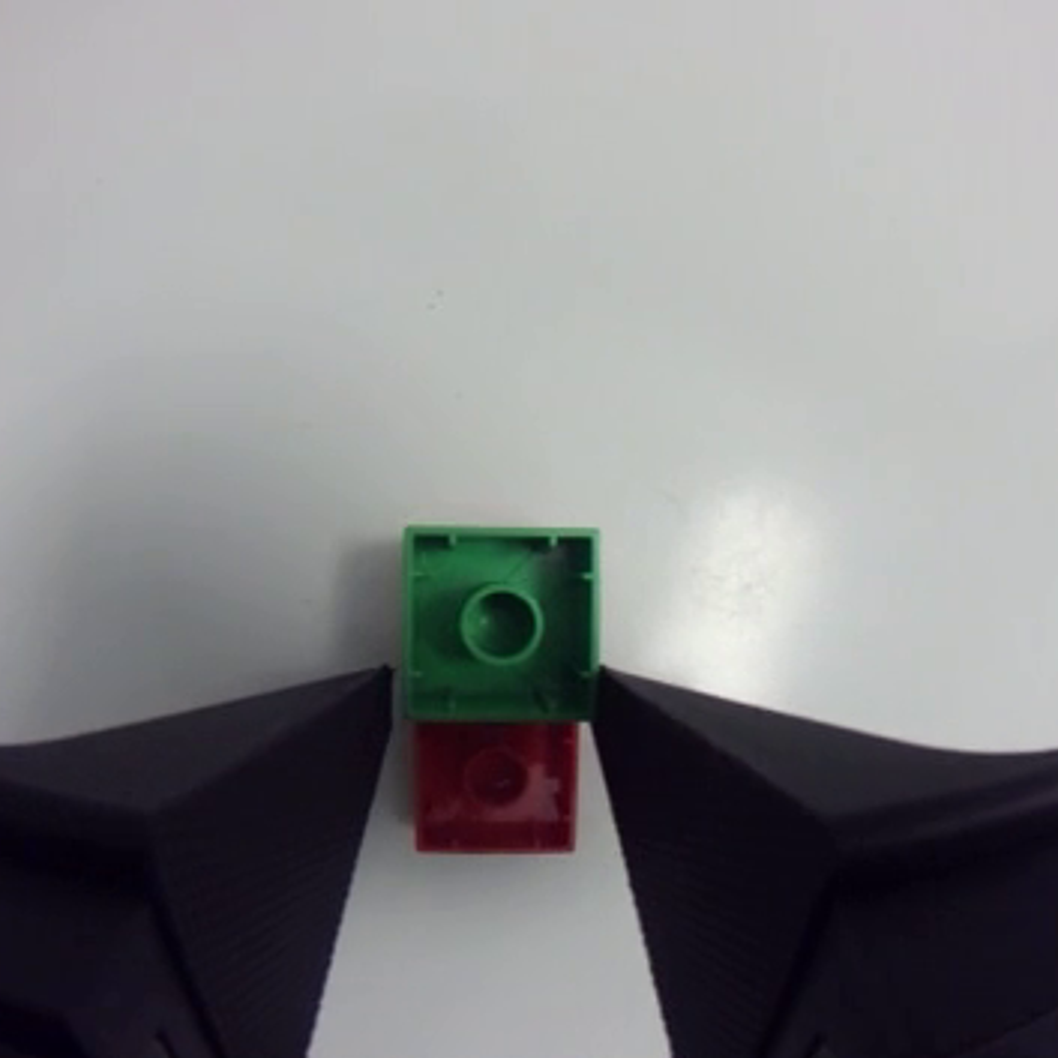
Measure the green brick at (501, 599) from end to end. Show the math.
Physical span ~ 3.2 cm
Opposite edges: (499, 722), (503, 530)
Span in pixels = sqrt((503 - 499)**2 + (722 - 530)**2) = 192 px
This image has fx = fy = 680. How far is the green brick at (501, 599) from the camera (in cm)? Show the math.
Distance = focal length * physical span / span in pixels = 680 * 3.2 / 192 = 11.3 cm
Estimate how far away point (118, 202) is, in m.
0.15
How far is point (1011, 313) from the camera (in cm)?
15.2
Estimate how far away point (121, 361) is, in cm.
14.1
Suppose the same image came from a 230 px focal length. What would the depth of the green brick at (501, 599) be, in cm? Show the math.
Distance = focal length * physical span / span in pixels = 230 * 3.2 / 192 = 3.8 cm
